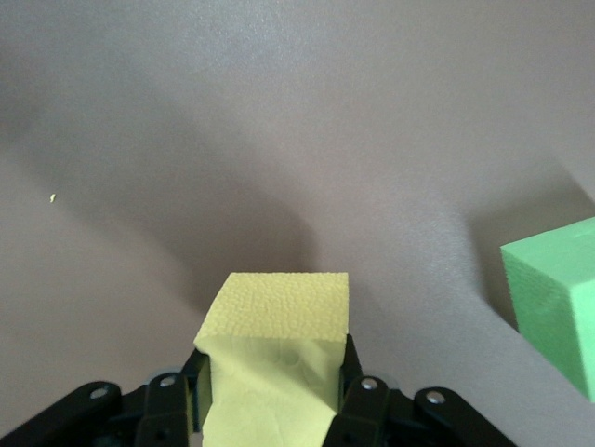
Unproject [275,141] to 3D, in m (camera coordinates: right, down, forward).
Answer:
(-0.014, -0.049, 0.205)

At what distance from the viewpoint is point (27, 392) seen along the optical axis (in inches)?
10.09

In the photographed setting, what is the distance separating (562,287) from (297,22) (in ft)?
0.594

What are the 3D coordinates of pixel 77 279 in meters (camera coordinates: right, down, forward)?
(-0.145, 0.034, 0.233)

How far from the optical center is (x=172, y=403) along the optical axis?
0.102 metres

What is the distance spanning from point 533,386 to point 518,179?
136 millimetres

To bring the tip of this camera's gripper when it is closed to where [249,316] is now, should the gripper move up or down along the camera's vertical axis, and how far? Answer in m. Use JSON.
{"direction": "up", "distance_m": 0.028}

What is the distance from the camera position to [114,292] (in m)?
0.233

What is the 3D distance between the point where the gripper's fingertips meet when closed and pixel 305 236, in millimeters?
78

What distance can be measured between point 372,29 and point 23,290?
0.885ft

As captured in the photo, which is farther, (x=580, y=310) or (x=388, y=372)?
(x=388, y=372)

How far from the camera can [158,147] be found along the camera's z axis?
210 mm

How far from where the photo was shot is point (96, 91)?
204 millimetres

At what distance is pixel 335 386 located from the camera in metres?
0.130

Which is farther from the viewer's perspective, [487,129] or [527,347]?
[527,347]

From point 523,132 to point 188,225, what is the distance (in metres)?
0.198

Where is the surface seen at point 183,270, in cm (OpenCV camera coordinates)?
(-7.3, 2.7, 22.6)

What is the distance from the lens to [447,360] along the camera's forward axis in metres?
0.230

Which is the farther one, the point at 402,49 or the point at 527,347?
the point at 527,347

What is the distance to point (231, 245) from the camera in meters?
0.220

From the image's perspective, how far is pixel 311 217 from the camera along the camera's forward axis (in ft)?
0.700

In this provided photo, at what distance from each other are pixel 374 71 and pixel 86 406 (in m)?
0.191

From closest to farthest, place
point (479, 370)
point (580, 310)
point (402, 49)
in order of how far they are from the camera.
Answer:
point (580, 310)
point (402, 49)
point (479, 370)

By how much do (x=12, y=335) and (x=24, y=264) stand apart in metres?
0.055

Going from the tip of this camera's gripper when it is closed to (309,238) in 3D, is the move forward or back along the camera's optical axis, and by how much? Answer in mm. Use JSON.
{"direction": "forward", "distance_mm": 52}

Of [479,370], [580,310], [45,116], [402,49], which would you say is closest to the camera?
[580,310]

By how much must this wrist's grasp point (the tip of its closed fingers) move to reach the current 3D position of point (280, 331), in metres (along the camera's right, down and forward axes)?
(0.003, -0.025, -0.033)
